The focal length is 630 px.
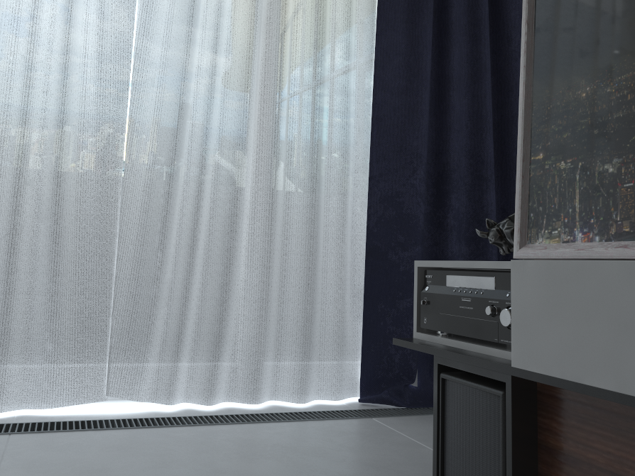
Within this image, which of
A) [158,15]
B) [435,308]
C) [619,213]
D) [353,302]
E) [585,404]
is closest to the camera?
[619,213]

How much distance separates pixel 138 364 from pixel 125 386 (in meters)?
0.08

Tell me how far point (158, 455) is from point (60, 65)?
1.22 m

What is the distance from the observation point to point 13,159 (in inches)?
75.5

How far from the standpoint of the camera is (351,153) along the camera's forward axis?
2.39 meters

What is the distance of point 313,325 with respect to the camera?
2258 mm

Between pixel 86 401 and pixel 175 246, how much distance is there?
55 centimetres

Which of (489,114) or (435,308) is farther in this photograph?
(489,114)

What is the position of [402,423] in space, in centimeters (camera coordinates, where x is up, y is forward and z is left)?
(-58, 206, -27)

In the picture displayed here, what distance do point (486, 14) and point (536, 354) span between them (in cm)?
187

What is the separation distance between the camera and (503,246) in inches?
63.0

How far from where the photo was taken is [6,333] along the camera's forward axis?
1892mm

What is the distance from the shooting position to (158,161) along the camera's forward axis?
210 centimetres

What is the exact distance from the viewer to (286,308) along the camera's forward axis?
227cm

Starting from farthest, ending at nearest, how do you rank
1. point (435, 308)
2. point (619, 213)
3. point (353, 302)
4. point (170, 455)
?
point (353, 302) > point (170, 455) > point (435, 308) > point (619, 213)

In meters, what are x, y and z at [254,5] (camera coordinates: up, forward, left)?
(0.84, 2.19, 0.23)

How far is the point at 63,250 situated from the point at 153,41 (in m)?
0.76

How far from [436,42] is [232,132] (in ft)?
3.21

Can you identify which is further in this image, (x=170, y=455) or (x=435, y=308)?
(x=170, y=455)

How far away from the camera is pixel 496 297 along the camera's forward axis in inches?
50.5

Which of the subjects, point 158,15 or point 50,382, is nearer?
point 50,382

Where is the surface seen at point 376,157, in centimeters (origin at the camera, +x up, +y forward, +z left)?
(31, 239, -23)

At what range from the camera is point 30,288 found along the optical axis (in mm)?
1957
